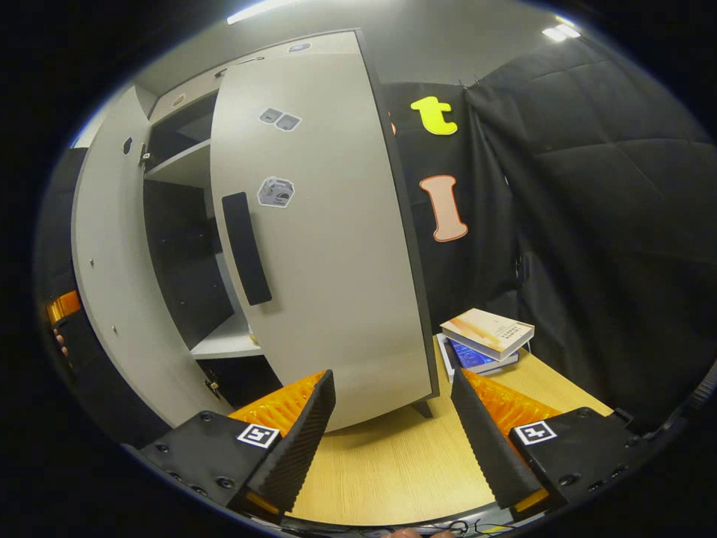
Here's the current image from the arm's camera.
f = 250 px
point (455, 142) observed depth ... 89 cm.
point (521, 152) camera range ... 68 cm.
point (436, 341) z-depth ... 79 cm.
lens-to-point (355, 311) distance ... 32 cm.
